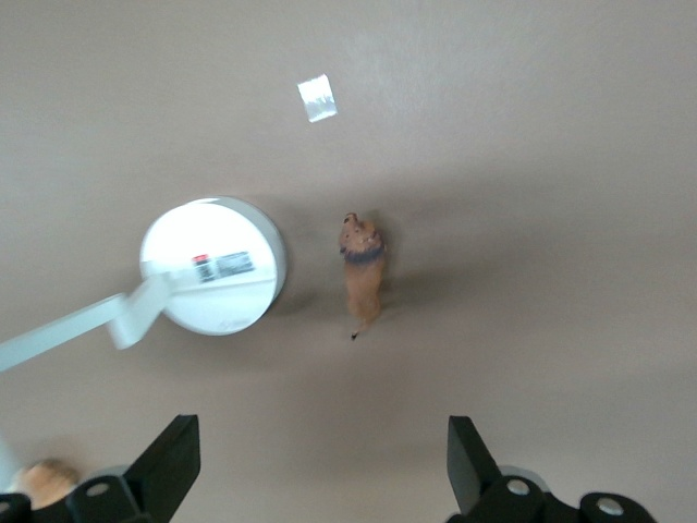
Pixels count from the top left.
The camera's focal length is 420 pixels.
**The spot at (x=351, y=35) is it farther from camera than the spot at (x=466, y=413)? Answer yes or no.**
No.

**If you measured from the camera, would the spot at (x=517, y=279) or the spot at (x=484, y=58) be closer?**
spot at (x=484, y=58)

